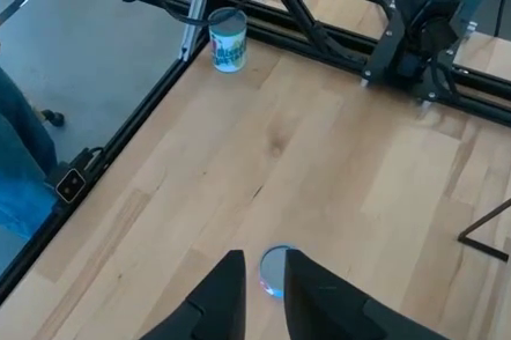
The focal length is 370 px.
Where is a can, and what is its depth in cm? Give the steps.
Pixel: (227, 30)
Opposite edges: (210, 39), (245, 39)
Apparent span = 245 - 210 = 35 px
Physical span ≈ 5.9 cm
Depth = focal length · physical span / apparent span = 370 · 5.9 / 35 = 62.4 cm
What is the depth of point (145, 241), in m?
0.55
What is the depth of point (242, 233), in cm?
54.0
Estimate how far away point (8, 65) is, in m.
1.94
